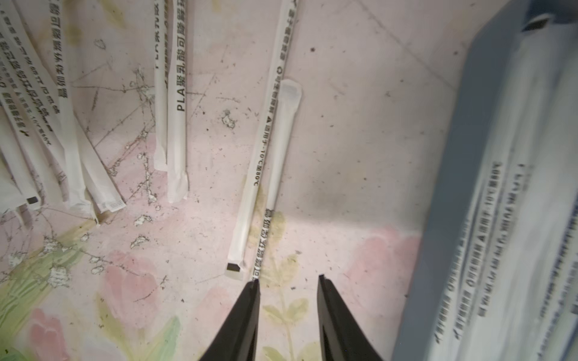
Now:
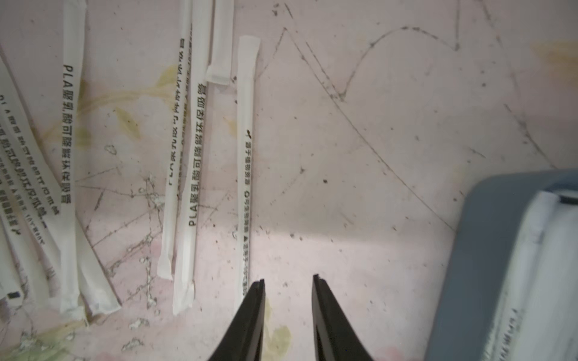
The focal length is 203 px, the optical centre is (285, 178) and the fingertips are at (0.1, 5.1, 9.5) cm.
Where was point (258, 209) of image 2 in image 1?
[245, 90]
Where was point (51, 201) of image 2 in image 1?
[50, 100]
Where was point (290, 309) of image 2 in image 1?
[283, 194]
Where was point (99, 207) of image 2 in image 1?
[95, 106]
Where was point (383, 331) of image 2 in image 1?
[378, 210]
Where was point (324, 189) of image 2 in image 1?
[312, 59]
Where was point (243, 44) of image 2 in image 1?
out of view
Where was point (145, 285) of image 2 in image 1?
[145, 181]
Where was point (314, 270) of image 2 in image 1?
[305, 150]
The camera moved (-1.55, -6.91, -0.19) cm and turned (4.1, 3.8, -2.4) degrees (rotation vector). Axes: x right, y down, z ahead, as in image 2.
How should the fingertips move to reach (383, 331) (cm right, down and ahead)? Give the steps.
In image 1: (378, 210)
Lens distortion: small
With the camera's turn undone = (378, 210) rotated by (-4.1, -3.8, 2.4) degrees = (362, 228)
Parallax in y = 228 − 331 = -103 px
Pixels from centre = 228 − 178 = 50 px
Depth = (focal length × move down − pixels from centre × move ahead) / parallax = (203 × (-6.91) − 50 × (-0.19)) / (-103) = (-1402.73 − (-9.5)) / (-103) = -1393.23 / (-103) = 13.5 cm
Right of the camera ≈ 6.5 cm
Down from the camera ≈ 9.6 cm
Offset = (right, down, depth) − fingertips = (6.5, 9.6, 13.5) − (0.1, 5.1, 9.5) = (6.4, 4.5, 4.0) cm
Between the fingers? no
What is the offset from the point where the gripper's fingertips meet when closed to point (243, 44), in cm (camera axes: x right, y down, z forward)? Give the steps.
In image 1: out of view, so can't triangulate
Depth by eye ≈ 13.6 cm
Right of the camera ≈ -2.9 cm
Down from the camera ≈ -8.4 cm
Offset = (right, down, depth) − fingertips = (-2.9, -8.4, 13.6) − (0.1, 5.1, 9.5) = (-3.0, -13.5, 4.1) cm
Between the fingers? no
